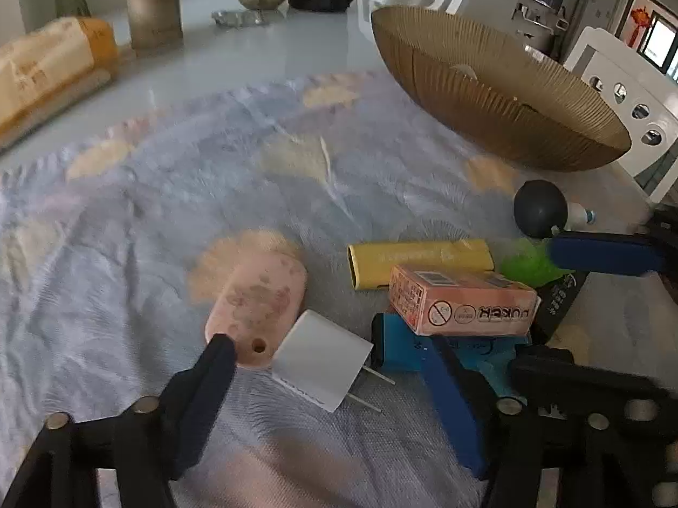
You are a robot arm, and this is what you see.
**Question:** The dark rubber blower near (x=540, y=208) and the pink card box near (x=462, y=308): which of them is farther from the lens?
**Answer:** The dark rubber blower

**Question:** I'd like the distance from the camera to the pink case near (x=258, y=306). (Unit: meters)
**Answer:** Roughly 0.136 m

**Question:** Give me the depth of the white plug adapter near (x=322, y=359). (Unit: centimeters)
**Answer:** Roughly 11.0 cm

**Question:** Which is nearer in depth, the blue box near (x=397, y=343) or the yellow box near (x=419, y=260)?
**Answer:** The blue box

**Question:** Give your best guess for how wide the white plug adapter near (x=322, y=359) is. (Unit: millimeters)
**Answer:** Roughly 28 mm

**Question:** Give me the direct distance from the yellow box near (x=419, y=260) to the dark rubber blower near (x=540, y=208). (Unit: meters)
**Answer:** Roughly 0.093 m

